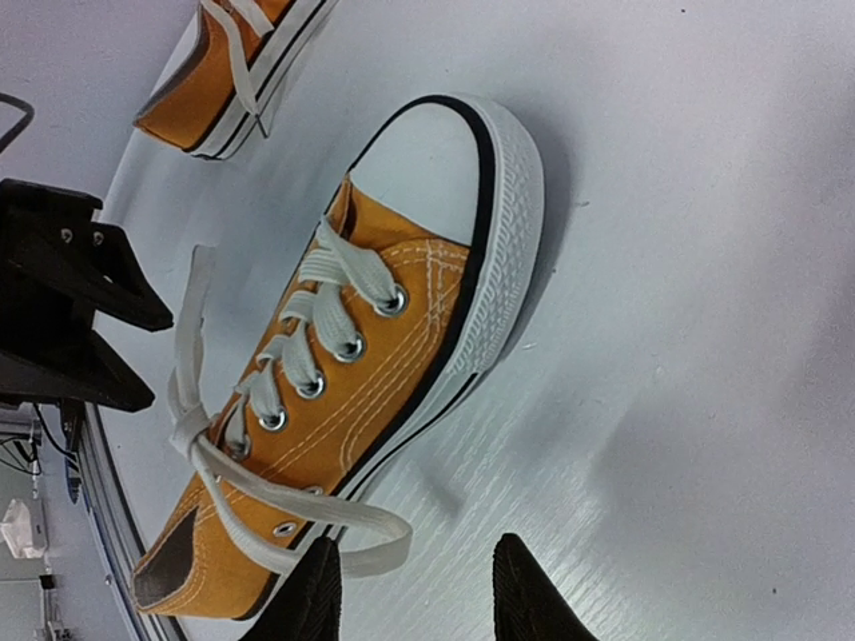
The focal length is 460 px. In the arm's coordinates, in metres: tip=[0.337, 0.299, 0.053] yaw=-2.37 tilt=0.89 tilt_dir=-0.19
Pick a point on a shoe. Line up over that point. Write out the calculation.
Shoe: pixel (398, 306)
Spot straight below the gripper: (523, 511)
Gap right in the picture ≈ -0.016 m
Gap up in the picture ≈ 0.061 m
Picture right, in the arm's axes = (cos(yaw), sin(yaw)) = (cos(-2.37), sin(-2.37)) = (-0.717, -0.697)
Picture up, in the arm's axes = (-sin(yaw), cos(yaw)) = (0.697, -0.717)
Move = gap right × picture right + gap up × picture up = -0.016 × (-0.717, -0.697) + 0.061 × (0.697, -0.717) = (0.054, -0.033) m
Goal = tip + move = (0.337, 0.299) + (0.054, -0.033) = (0.391, 0.266) m
Length of the move = √(0.054² + (-0.033)²) = 0.063 m
Lined up before the move (within 0.02 m)? 0.063 ≥ 0.02, so no
